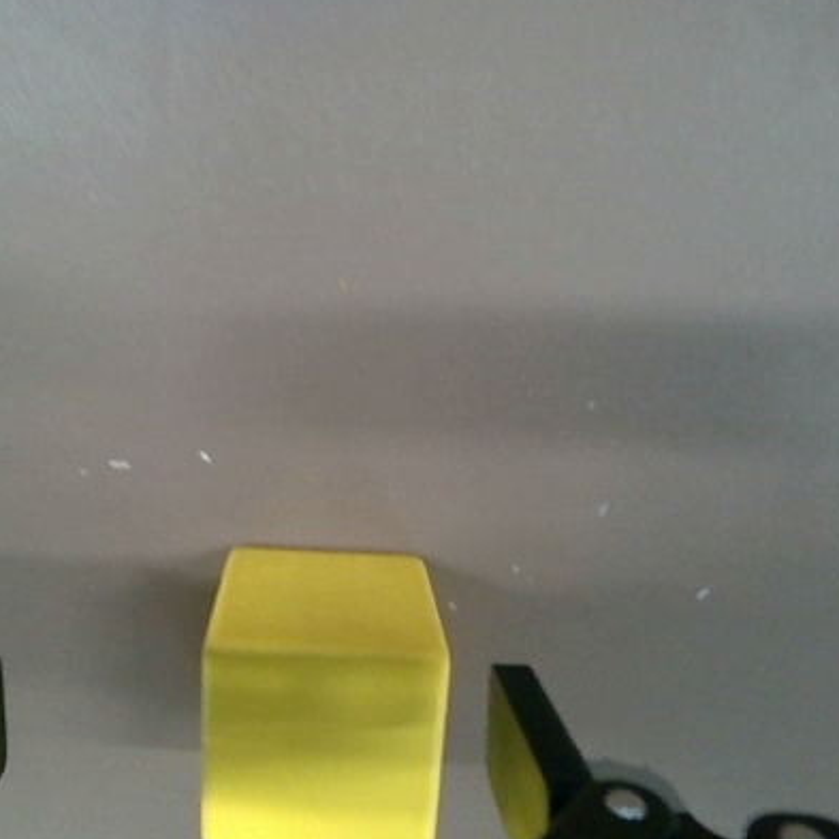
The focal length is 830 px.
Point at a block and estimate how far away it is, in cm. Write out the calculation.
Position in the image: (325, 647)
Edge pixels: (203, 699), (444, 711)
Apparent size = sqrt((444 - 203)^2 + (711 - 699)^2) = 241 px
True size: about 4.9 cm
Distance = focal length * true size / apparent size = 830 * 4.9 / 241 = 16.9 cm
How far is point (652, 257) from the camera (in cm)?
19.5
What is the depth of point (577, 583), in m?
0.214
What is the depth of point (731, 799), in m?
0.227
